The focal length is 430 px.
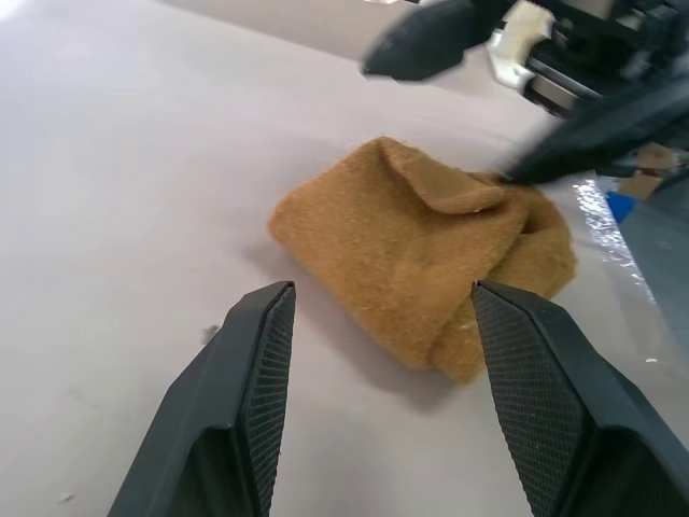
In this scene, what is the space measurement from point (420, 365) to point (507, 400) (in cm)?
5.0

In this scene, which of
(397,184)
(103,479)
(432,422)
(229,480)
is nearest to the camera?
(229,480)

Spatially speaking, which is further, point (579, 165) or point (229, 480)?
point (579, 165)

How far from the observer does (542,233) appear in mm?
156

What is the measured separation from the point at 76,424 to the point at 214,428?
0.072m

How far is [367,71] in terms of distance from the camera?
172 millimetres

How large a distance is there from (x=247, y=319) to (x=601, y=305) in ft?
0.579

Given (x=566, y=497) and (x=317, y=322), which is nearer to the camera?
(x=566, y=497)

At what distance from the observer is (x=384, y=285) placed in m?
0.141

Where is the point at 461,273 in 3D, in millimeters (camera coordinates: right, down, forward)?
(38, 4, 140)

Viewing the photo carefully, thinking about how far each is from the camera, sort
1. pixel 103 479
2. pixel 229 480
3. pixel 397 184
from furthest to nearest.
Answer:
pixel 397 184, pixel 103 479, pixel 229 480

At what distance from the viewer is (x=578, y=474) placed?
0.061m

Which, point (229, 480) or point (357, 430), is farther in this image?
point (357, 430)

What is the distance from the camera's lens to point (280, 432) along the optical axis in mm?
79

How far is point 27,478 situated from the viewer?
9.6 centimetres

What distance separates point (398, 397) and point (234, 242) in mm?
85

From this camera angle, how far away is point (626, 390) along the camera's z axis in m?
0.062

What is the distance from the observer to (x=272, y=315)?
0.080 meters

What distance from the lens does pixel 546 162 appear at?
0.425 feet

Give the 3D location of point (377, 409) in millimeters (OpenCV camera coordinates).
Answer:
(10, 45, 128)

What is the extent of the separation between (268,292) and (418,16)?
13.9 centimetres

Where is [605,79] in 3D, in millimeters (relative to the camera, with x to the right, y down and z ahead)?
(96, -67, 155)

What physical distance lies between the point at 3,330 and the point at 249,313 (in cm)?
9.0
